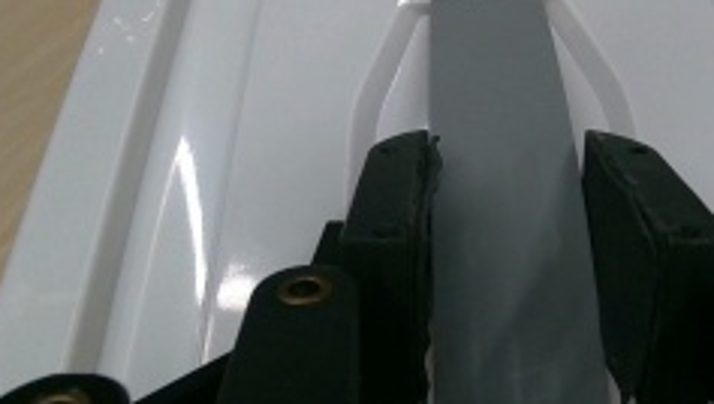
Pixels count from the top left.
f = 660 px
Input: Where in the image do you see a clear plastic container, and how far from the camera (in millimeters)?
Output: Not in this picture.
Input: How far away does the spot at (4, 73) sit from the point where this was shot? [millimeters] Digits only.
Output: 337
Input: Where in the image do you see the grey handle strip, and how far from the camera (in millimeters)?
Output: (498, 79), 105 millimeters
